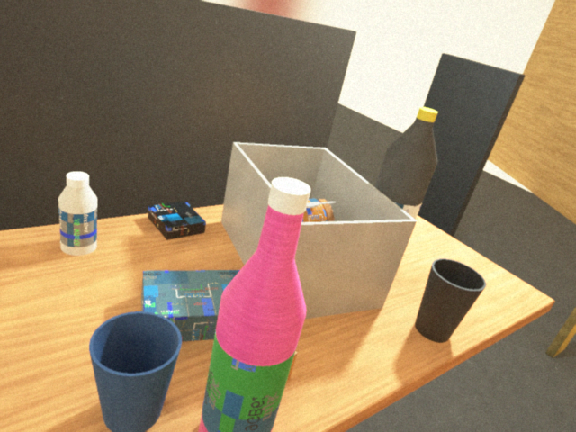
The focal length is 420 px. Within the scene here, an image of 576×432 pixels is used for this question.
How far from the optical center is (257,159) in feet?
2.692

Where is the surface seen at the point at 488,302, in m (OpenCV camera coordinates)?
(0.379, 0.164, 0.802)

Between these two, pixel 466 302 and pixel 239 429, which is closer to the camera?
pixel 239 429

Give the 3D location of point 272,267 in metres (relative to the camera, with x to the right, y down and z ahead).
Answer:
(-0.013, 0.041, 0.338)

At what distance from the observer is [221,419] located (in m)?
0.395

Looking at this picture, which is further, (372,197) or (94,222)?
(372,197)

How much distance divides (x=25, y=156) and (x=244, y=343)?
75.5 cm

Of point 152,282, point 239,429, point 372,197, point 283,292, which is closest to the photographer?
point 283,292

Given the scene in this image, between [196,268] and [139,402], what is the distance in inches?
12.41

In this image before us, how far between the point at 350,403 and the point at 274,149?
0.479 metres

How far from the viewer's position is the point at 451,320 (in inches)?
25.27

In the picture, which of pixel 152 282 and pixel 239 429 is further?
pixel 152 282

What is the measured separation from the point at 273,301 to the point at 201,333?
0.261 meters

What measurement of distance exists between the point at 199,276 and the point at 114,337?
187 millimetres

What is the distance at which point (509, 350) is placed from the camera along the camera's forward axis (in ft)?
6.959

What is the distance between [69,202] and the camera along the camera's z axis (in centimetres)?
63.3

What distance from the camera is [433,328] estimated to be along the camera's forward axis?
658mm

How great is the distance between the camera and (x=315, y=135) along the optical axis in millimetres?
1307

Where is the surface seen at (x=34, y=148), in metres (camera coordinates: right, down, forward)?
(-0.519, -0.137, 0.870)

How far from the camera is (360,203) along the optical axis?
30.03 inches

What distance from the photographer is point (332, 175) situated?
2.771 ft

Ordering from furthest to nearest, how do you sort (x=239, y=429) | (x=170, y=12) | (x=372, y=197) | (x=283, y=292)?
(x=170, y=12) → (x=372, y=197) → (x=239, y=429) → (x=283, y=292)

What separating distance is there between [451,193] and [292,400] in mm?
1965
